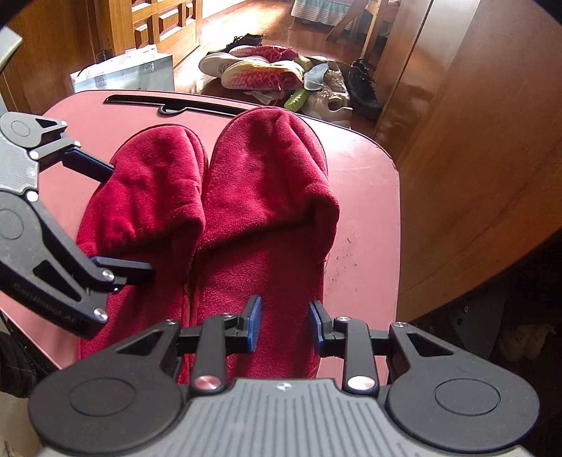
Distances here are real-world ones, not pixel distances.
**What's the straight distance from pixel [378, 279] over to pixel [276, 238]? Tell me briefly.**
Straight-line distance, pixel [378, 279] to pixel [276, 238]: 8.8 centimetres.

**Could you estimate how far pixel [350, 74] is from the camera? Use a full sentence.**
Pixel [350, 74] sits 79.5 centimetres from the camera.

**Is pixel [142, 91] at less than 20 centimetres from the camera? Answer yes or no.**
no

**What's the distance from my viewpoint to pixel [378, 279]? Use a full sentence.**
Pixel [378, 279] lies at roughly 19.9 centimetres from the camera.

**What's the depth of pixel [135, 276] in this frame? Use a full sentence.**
The depth of pixel [135, 276] is 14.3 centimetres.

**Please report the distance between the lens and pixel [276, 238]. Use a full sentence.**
The camera sees pixel [276, 238] at a depth of 18.3 centimetres.

